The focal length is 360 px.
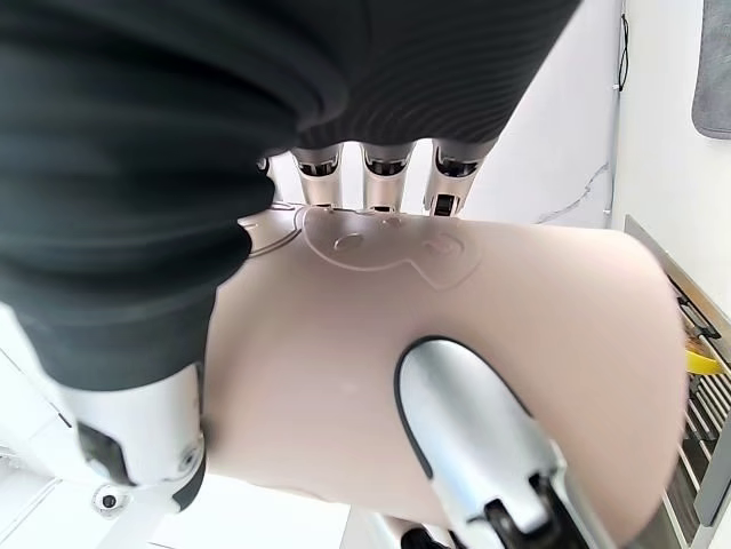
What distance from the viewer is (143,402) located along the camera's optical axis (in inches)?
2.57

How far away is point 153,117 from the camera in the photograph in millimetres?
43

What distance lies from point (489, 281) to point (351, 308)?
0.036 metres

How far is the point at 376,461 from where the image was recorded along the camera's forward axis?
0.090 metres

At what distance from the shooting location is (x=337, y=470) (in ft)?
0.300

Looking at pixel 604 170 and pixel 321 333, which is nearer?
pixel 321 333

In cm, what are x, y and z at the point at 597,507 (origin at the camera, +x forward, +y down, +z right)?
(8.0, 4.7, 5.6)

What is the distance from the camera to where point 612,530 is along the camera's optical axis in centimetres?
8.1

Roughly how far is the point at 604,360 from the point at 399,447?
52 millimetres

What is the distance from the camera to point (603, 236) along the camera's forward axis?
0.373 feet

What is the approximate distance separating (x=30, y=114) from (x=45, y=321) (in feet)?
0.086

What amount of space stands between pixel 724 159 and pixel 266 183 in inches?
18.74

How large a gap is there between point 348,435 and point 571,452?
50mm

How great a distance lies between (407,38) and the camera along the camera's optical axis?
0.052 m

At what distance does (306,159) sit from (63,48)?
0.242 ft

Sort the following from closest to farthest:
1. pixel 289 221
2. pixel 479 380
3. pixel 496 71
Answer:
1. pixel 496 71
2. pixel 479 380
3. pixel 289 221

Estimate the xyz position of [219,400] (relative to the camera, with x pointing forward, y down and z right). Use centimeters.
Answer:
(9.3, 2.7, -3.3)

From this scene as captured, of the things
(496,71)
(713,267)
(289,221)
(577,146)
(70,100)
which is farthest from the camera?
(577,146)

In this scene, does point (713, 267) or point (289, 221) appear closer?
point (289, 221)

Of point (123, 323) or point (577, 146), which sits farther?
point (577, 146)

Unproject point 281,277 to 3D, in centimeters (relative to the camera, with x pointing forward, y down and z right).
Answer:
(9.8, -0.5, -1.8)

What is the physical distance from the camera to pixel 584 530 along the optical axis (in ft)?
0.203

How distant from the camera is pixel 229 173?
0.188ft
